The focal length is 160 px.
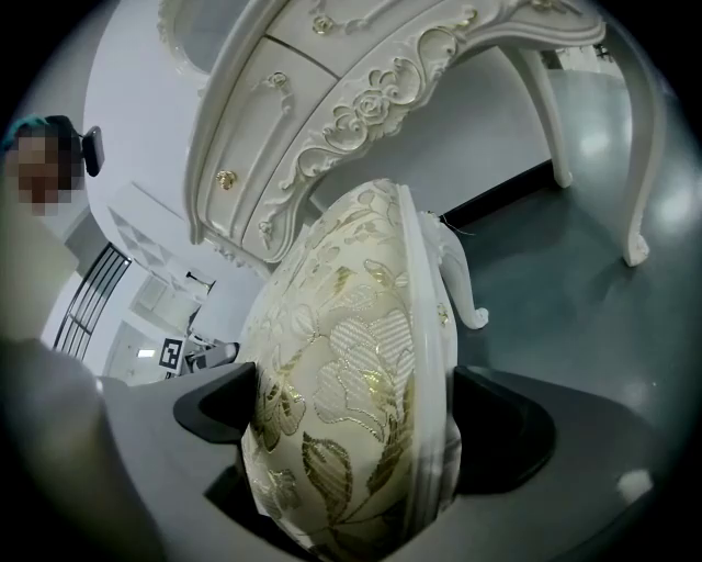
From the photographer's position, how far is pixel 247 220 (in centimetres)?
26.0

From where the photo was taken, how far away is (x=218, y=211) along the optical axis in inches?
9.60

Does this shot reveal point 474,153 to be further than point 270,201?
Yes

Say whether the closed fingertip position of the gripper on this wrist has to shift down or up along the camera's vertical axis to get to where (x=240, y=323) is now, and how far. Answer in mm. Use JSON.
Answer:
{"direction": "down", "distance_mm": 193}

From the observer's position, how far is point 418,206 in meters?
0.602

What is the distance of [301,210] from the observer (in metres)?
0.256

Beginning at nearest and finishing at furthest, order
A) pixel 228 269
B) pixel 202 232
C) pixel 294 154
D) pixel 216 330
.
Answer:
pixel 294 154 → pixel 202 232 → pixel 216 330 → pixel 228 269

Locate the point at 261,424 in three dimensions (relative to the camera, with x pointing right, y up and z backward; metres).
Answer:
(-0.046, -0.069, -0.063)

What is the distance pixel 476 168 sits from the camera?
1.386ft

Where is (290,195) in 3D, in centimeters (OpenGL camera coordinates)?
(-9.4, 13.7, -22.6)

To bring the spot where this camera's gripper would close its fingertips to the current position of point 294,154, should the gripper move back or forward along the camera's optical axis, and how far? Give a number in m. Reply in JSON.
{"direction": "forward", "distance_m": 0.072}

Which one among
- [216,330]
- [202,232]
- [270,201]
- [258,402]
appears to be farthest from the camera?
[216,330]

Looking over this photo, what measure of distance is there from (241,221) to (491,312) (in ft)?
2.189

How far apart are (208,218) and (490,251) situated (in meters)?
0.809

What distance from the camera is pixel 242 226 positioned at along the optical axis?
0.891 feet

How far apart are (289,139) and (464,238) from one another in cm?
68.3

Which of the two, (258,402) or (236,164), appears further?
(236,164)

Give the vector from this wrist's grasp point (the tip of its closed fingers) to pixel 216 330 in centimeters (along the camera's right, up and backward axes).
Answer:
(-84.9, -23.0, -75.3)

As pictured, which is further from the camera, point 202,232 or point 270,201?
point 202,232

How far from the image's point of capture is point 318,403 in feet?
0.188

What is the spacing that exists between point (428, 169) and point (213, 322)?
1.361 m

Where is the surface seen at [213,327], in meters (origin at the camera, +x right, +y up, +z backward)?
(-0.876, -0.262, -0.852)

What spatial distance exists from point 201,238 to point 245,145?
0.307 metres

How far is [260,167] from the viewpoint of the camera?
0.193 metres

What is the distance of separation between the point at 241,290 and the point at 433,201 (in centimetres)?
121.4

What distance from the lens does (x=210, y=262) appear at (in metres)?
0.900

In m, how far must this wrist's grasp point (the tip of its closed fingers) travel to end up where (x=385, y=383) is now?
0.059
